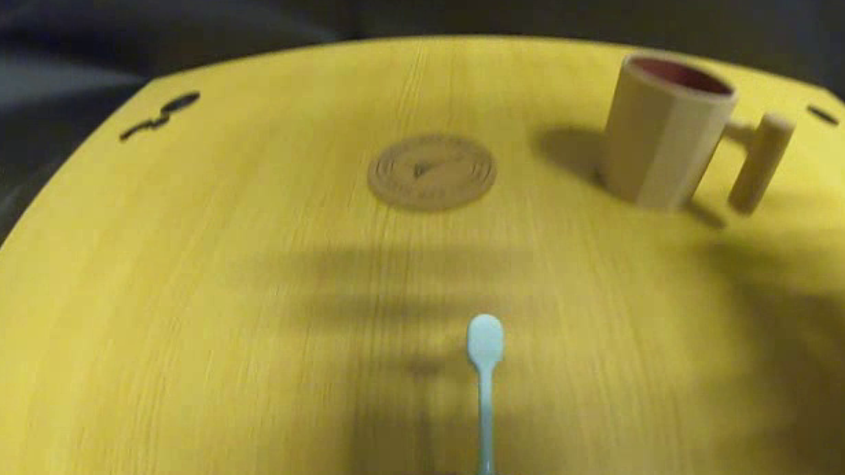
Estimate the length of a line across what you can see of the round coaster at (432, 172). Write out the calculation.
Actual span ≈ 9.4 cm
Edge pixels: (368, 174), (495, 174)
Apparent span = 495 − 368 = 127 px
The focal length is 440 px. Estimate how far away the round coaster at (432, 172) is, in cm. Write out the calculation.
Distance from the camera = focal length × actual span / apparent span = 440 × 9.4 / 127 = 32.6 cm
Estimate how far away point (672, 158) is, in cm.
25.7
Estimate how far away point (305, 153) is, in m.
0.328
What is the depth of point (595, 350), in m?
0.224
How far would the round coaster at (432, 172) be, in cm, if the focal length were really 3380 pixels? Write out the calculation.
Distance from the camera = focal length × actual span / apparent span = 3380 × 9.4 / 127 = 250.2 cm
